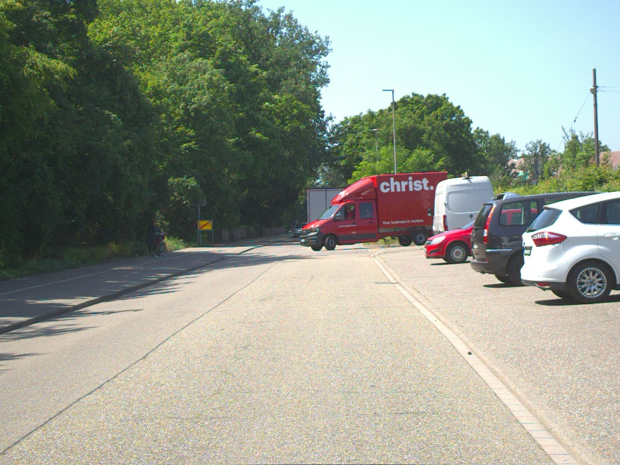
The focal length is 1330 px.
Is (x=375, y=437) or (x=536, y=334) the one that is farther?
(x=536, y=334)

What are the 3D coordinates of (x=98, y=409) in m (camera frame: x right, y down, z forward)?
(-1.67, 1.39, 10.55)

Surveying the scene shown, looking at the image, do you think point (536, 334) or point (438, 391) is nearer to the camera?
point (438, 391)

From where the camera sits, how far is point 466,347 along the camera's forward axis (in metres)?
14.6

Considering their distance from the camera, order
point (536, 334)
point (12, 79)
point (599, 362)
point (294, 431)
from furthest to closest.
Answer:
point (12, 79) → point (536, 334) → point (599, 362) → point (294, 431)

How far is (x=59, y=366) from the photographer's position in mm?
14224

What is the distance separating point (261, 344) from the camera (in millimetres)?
15458

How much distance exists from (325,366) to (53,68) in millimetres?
28561

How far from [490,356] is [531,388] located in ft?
8.20

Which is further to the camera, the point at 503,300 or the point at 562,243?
the point at 503,300

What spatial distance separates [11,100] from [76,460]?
3067 cm

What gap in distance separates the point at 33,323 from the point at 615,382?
43.6 feet

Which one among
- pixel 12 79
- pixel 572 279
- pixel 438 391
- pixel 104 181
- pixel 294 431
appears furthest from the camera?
pixel 104 181

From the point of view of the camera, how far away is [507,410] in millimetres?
10019

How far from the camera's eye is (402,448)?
855 centimetres

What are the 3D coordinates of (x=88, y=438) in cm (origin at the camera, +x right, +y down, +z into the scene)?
(-152, 140, 914)

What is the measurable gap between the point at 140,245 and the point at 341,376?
49191 mm

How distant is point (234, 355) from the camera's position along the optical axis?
46.7 feet

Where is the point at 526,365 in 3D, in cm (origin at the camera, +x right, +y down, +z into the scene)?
(205, 126, 1260)

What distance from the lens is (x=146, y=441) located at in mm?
8847

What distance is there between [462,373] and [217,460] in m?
4.57

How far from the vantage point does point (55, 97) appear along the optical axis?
39768 millimetres

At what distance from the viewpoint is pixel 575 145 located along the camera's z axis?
77.0m
